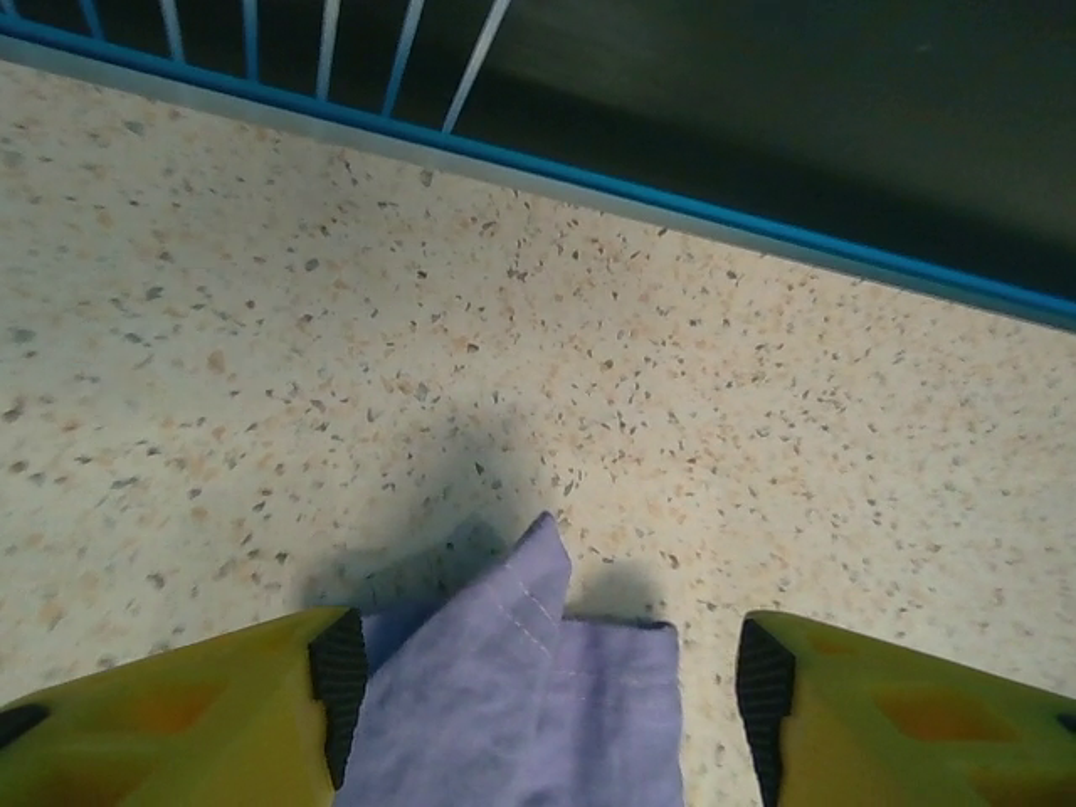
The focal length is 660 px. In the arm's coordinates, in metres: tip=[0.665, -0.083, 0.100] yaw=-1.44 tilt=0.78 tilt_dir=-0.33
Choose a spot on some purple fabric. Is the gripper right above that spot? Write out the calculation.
Purple fabric: at (501, 701)
Where the gripper would land: (450, 608)
Error right in the image: about 0.013 m
Error up in the image: about -0.021 m
Image right, in the arm's axes = (cos(yaw), sin(yaw)) = (cos(-1.44), sin(-1.44)) = (0.130, -0.991)
Image up, in the arm's axes = (-sin(yaw), cos(yaw)) = (0.991, 0.130)
Move = error right * image right + error up * image up = 0.013 * (0.130, -0.991) + (-0.021) * (0.991, 0.130) = (-0.019, -0.016) m
Goal = tip + move = (0.665, -0.083) + (-0.019, -0.016) = (0.646, -0.099) m
Distance to move = sqrt((-0.019)^2 + (-0.016)^2) = 0.025 m
Lined up (within 0.02 m)? 0.025 >= 0.02, so no
